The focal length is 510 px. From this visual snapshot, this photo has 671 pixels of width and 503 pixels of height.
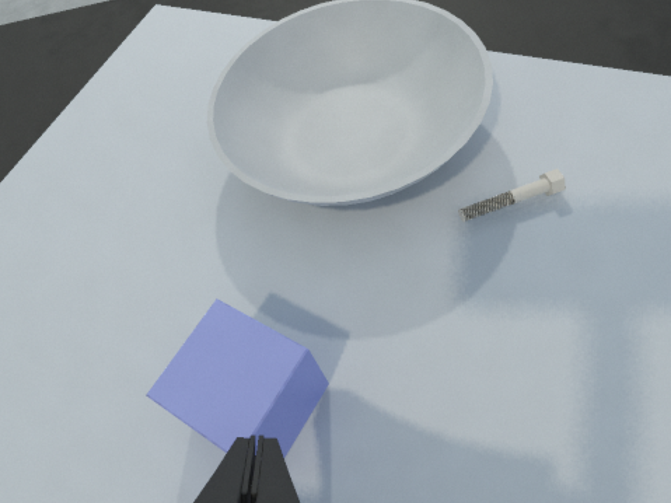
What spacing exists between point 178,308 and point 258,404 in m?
0.085

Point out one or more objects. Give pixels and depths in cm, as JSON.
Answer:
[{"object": "bolt", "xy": [516, 195], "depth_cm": 21.6}, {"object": "block", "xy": [240, 381], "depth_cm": 15.9}, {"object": "bowl", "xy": [349, 100], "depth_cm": 26.6}]

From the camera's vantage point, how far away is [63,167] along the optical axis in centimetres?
28.3

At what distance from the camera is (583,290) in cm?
19.8

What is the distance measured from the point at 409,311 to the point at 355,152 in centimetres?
8.5

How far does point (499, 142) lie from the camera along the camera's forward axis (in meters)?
0.241

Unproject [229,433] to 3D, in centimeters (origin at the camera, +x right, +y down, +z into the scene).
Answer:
(-3.2, 5.5, 15.1)

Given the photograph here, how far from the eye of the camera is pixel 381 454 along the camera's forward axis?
17.9 cm

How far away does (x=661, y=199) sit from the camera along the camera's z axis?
21.3cm

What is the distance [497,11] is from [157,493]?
288 millimetres

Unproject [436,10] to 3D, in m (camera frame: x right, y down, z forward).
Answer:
(0.047, -0.113, 0.246)

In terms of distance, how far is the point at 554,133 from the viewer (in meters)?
0.238

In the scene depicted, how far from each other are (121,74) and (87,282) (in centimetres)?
14.9

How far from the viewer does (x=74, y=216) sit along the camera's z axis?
0.262 metres

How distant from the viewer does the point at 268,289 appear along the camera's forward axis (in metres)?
0.220
